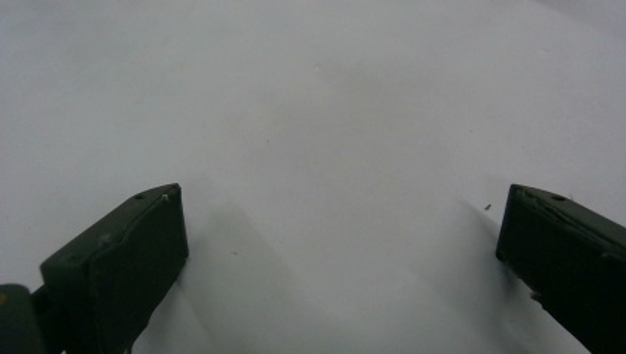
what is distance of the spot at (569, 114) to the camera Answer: 0.118 metres
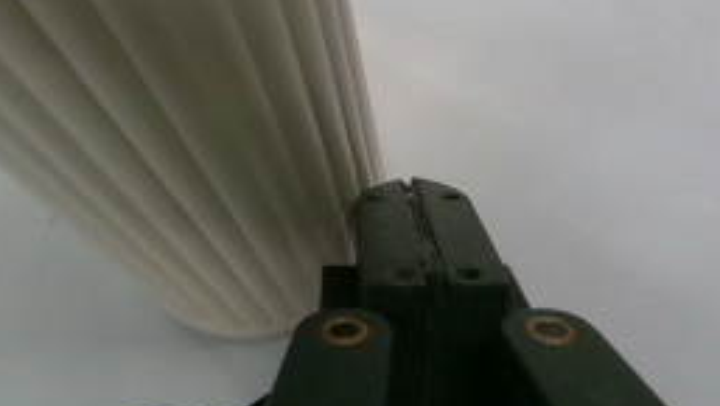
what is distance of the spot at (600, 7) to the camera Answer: 0.152 metres
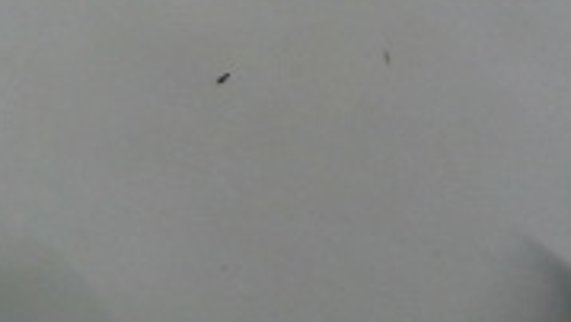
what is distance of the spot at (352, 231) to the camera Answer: 0.106 metres
